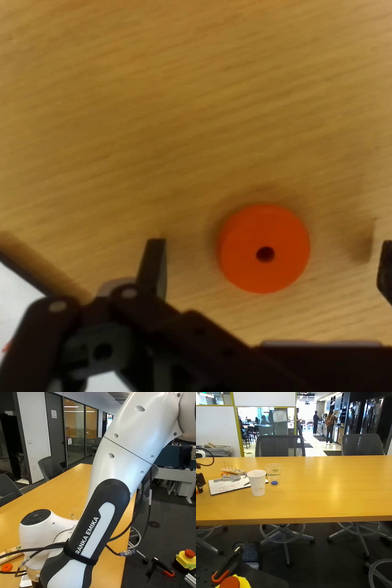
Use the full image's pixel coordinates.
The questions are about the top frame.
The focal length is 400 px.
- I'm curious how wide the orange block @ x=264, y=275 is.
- ~3.7 centimeters
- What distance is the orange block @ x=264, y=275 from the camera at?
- ~16.1 centimeters
